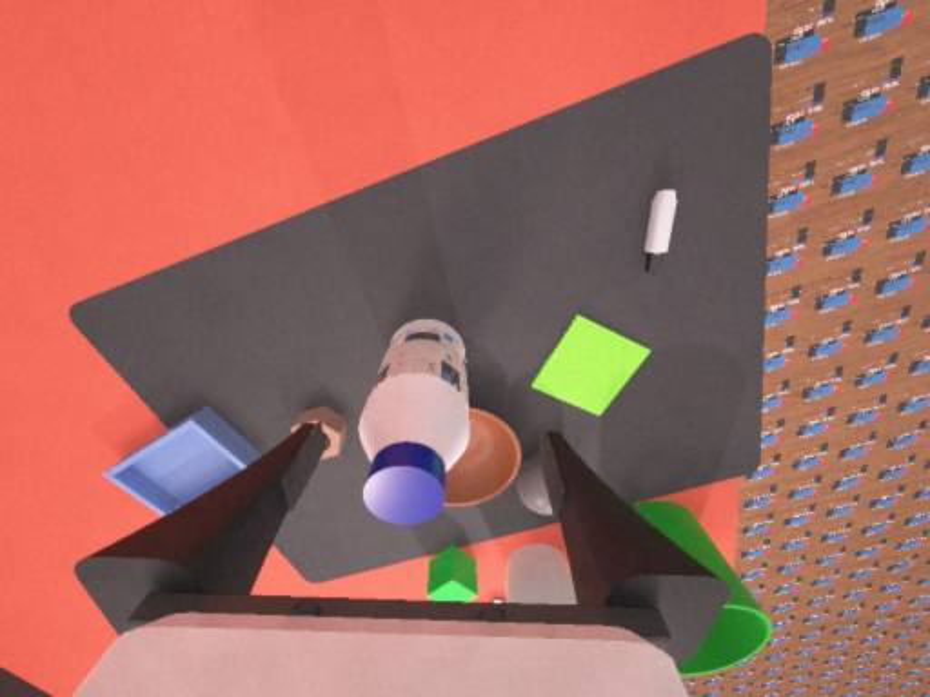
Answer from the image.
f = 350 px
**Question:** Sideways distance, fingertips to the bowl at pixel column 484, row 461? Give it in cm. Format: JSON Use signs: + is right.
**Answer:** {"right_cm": 2.5}

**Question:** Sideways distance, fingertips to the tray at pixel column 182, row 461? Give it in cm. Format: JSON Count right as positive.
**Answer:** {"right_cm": -20.4}

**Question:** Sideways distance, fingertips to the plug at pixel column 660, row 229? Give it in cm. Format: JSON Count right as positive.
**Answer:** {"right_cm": 11.9}

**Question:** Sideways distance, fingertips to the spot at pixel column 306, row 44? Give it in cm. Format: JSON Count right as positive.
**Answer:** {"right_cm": -6.4}

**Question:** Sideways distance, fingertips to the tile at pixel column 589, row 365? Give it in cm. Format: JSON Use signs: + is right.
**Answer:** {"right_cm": 9.6}

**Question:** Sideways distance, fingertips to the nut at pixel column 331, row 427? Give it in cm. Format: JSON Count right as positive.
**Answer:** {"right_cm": -8.1}

